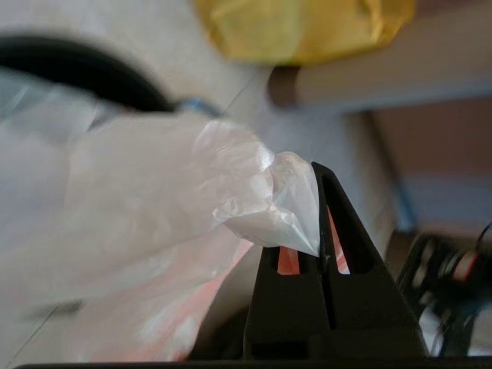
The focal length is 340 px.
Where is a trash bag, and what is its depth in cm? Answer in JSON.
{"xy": [294, 32], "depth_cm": 67.7}
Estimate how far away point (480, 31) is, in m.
0.502
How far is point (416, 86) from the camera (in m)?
0.588
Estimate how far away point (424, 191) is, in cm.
130.4
